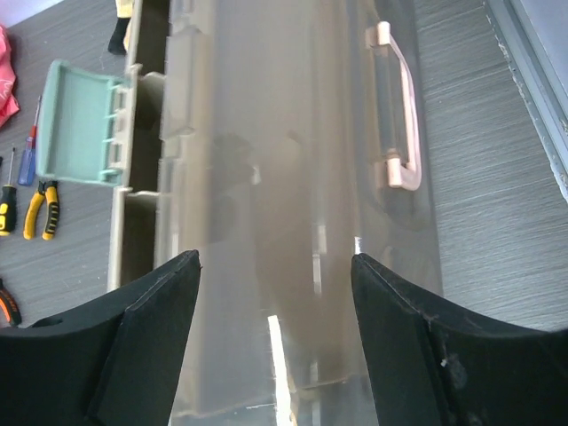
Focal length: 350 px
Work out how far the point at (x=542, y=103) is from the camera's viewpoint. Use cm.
~38.9 cm
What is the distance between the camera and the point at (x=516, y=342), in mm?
~46 mm
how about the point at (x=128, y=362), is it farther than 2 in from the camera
Yep
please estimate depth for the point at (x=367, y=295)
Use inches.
~4.8 in
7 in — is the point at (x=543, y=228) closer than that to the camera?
Nope
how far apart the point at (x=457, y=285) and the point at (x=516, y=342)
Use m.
~0.371 m
